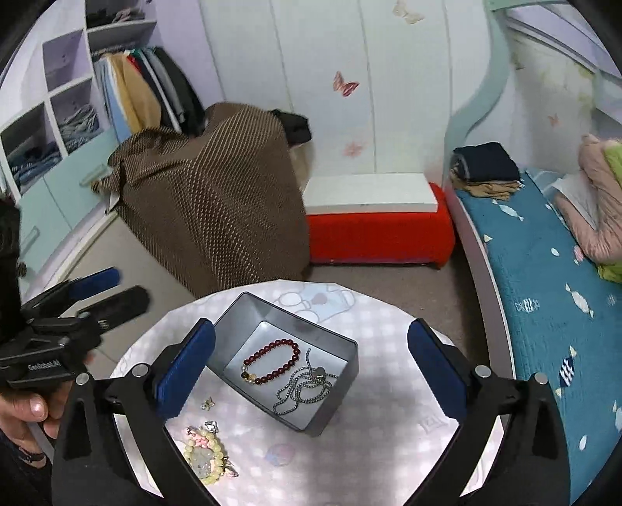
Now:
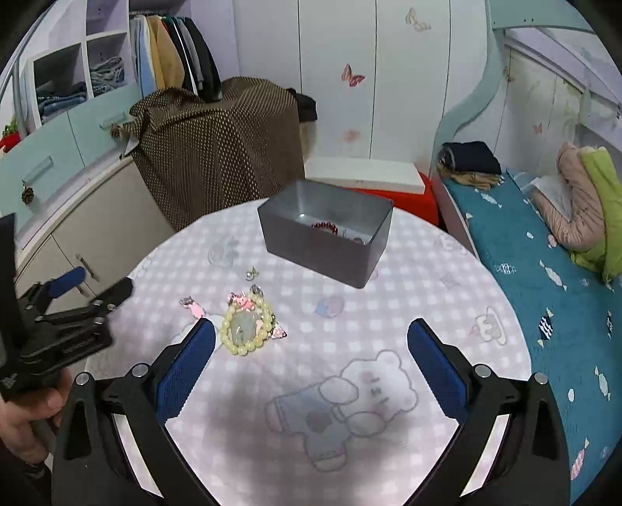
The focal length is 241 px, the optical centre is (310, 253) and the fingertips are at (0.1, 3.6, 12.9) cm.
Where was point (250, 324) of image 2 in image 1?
[205, 462]
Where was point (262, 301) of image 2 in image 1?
[215, 441]
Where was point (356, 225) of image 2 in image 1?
[321, 343]
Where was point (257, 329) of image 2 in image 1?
[211, 468]
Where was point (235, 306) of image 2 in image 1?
[192, 441]
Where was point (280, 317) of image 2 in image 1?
[232, 456]
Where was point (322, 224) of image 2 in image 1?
[283, 340]
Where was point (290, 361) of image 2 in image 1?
[241, 499]
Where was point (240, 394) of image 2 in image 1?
out of view
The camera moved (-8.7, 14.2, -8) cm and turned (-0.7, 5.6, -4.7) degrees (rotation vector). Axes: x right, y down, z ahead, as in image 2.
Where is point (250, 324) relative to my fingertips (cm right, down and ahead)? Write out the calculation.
Match in image 1: (205, 462)
Lens distortion: too large to triangulate
Depth ≈ 23.9 cm
Right of the camera ≈ -6.3 cm
Down from the camera ≈ 7.5 cm
Offset = (right, down, depth) − fingertips = (-6.3, 7.5, 23.9) − (0.1, 3.6, 12.9) = (-6.4, 3.9, 11.0) cm
Would closing now pinch that exact spot? no
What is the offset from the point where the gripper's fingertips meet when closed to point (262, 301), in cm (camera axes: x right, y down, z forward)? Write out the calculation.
Match in image 1: (215, 441)
Lens distortion: too large to triangulate
Depth ≈ 25.5 cm
Right of the camera ≈ -5.2 cm
Down from the camera ≈ 5.2 cm
Offset = (right, down, depth) − fingertips = (-5.2, 5.2, 25.5) − (0.1, 3.6, 12.9) = (-5.3, 1.6, 12.6) cm
Would closing now pinch that exact spot? no
